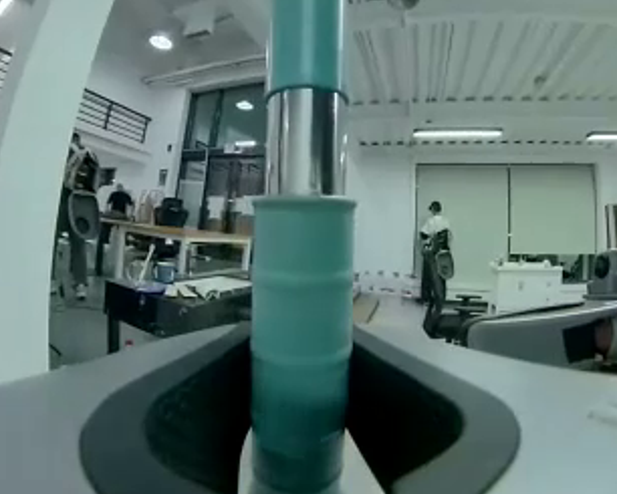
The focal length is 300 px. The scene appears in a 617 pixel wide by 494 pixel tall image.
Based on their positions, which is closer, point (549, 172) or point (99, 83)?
point (549, 172)

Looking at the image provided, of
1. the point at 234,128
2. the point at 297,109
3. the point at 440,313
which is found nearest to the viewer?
the point at 297,109

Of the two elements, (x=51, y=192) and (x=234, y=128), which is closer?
(x=51, y=192)

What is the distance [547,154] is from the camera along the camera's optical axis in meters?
4.440

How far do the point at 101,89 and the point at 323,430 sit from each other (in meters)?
7.682

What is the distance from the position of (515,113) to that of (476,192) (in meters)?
1.927

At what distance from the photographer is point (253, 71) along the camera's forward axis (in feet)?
19.328

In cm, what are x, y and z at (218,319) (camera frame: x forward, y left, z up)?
(115.1, 33.8, -28.5)

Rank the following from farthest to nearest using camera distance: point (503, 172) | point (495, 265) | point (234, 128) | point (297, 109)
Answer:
1. point (234, 128)
2. point (503, 172)
3. point (495, 265)
4. point (297, 109)

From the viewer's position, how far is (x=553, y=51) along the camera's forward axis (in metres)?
1.980

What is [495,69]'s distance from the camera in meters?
2.472

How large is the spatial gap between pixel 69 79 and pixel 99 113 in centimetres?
651.1

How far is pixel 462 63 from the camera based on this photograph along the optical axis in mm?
2460

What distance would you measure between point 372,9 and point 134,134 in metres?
6.763

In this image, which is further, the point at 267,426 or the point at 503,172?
the point at 503,172

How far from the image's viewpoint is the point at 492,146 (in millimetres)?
4755

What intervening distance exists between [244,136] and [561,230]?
6.470 m

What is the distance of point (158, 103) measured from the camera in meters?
6.587

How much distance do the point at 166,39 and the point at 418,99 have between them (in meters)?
5.511

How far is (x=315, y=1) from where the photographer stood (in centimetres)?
7.2

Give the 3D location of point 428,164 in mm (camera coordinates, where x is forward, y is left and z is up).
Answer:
(5133, -2175, 1424)

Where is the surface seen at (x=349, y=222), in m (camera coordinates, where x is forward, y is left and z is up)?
(0.083, -0.011, 0.006)

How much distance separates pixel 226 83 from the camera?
642.3 cm
